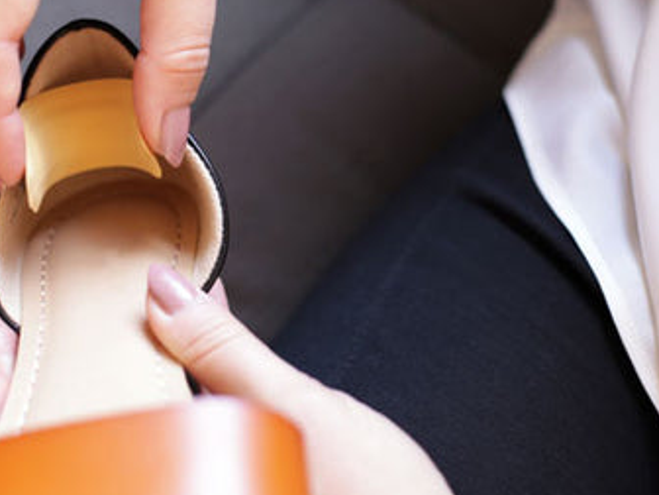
1. Ignore everything else; how wide is the beige insole at (99, 305)? I need it in meters.
0.061 m
2. Can you tell how far the beige insole at (99, 305) is from the camera? I need it in meters.
0.480 m
